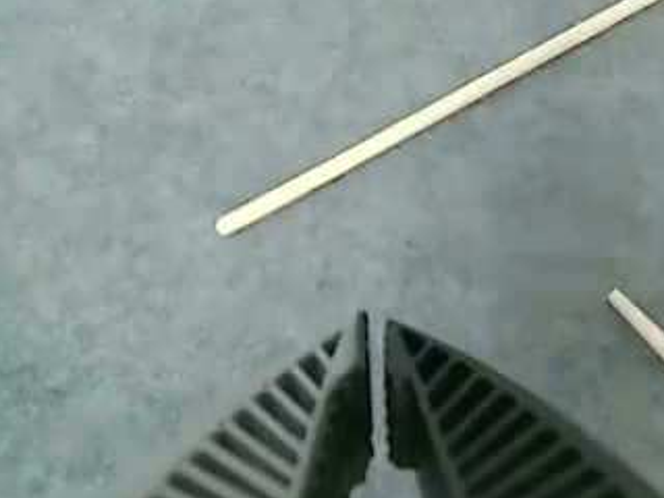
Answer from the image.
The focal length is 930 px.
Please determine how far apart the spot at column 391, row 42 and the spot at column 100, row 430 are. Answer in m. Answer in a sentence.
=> It's about 0.152 m.
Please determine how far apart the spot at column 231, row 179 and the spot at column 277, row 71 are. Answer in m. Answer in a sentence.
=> It's about 0.040 m.
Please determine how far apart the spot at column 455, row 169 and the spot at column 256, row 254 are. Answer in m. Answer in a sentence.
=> It's about 0.069 m.
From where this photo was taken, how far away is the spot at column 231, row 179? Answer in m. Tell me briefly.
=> Estimated at 0.304 m.
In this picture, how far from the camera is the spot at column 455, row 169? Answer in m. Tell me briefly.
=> Close to 0.301 m.
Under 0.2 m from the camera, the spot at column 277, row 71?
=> No
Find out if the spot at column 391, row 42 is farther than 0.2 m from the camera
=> Yes
